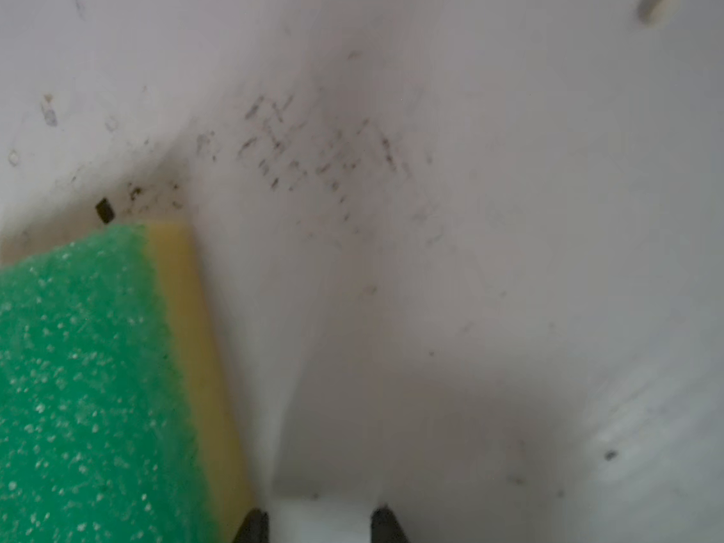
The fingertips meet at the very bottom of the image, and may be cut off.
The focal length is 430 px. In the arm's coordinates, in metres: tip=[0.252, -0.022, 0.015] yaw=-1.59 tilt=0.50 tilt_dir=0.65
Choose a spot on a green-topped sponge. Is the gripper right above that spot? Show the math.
Green-topped sponge: at (79, 426)
Going straight down, the gripper lands at: (330, 513)
Offset right in the picture ≈ -0.051 m
Offset up in the picture ≈ 0.022 m
Picture right, in the arm's axes = (cos(yaw), sin(yaw)) = (cos(-1.59), sin(-1.59)) = (-0.019, -1.000)
Picture up, in the arm's axes = (-sin(yaw), cos(yaw)) = (1.000, -0.019)
Move = offset right · picture right + offset up · picture up = -0.051 · (-0.019, -1.000) + 0.022 · (1.000, -0.019) = (0.023, 0.051) m
Goal = tip + move = (0.252, -0.022) + (0.023, 0.051) = (0.275, 0.029) m
Length of the move = √(0.023² + 0.051²) = 0.056 m
Lined up (within 0.02 m)? 0.056 ≥ 0.02, so no
